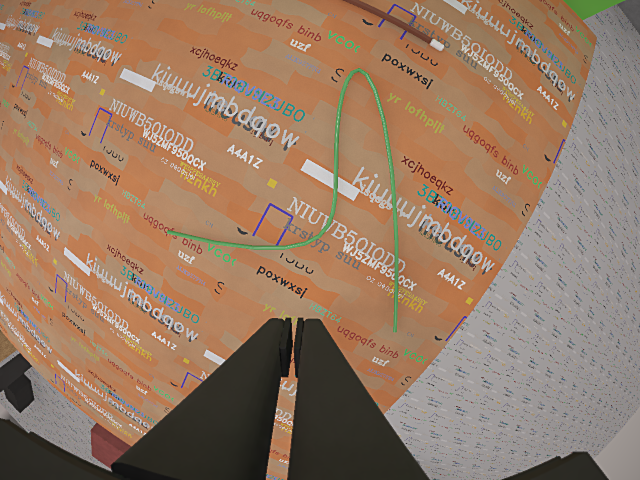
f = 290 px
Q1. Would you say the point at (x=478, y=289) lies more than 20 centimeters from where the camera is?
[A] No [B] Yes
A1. B

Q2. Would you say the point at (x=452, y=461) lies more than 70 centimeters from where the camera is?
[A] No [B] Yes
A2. B

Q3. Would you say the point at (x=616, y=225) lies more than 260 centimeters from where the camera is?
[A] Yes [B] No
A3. B

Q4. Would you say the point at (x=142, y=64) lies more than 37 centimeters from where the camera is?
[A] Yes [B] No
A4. B

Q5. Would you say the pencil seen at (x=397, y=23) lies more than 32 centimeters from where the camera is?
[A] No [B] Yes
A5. A

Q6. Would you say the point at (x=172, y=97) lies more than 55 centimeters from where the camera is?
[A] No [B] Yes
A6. A

